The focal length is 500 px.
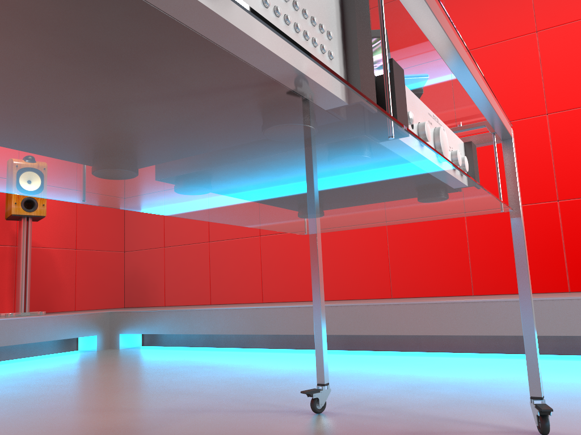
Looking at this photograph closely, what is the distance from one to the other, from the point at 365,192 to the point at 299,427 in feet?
2.27

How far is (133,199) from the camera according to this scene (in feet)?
2.51

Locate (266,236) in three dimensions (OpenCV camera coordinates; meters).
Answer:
(-0.18, 0.14, 3.76)

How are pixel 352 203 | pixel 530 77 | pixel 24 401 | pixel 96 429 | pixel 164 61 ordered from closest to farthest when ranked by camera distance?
1. pixel 164 61
2. pixel 352 203
3. pixel 96 429
4. pixel 24 401
5. pixel 530 77

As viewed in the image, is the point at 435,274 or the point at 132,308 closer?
the point at 435,274

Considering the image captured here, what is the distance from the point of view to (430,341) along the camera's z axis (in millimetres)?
2469

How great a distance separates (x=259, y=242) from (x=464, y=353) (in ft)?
6.03

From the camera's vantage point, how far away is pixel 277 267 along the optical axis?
369 cm

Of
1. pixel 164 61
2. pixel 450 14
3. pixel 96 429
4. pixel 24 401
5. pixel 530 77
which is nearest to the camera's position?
pixel 164 61

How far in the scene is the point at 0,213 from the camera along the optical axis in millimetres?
3649

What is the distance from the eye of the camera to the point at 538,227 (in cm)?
281

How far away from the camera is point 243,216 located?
0.98 m

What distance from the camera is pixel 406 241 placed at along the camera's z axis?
3.20 m

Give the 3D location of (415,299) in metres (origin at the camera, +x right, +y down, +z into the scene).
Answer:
(0.70, 0.46, 2.81)

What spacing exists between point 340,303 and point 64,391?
1.42 metres

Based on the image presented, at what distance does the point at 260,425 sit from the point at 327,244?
7.54 feet

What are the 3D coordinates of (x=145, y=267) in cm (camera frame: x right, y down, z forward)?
(-127, 44, 440)

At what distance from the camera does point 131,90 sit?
37 centimetres

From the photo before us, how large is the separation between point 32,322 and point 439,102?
278cm

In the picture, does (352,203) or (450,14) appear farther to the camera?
(450,14)

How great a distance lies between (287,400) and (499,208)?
2.84 feet

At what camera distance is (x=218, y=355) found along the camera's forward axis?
2.74 metres

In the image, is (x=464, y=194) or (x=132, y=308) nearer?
(x=464, y=194)
